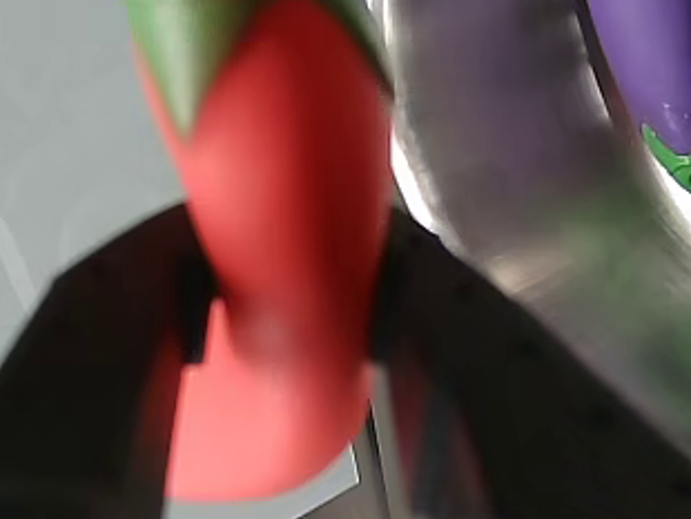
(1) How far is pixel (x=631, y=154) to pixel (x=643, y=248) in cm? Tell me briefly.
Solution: Around 3.4 cm.
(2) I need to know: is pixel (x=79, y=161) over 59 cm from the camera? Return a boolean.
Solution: false
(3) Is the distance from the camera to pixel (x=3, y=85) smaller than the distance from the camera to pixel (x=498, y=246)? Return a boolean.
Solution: false
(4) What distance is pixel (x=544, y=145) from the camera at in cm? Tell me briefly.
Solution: Roughly 32.5 cm from the viewpoint.
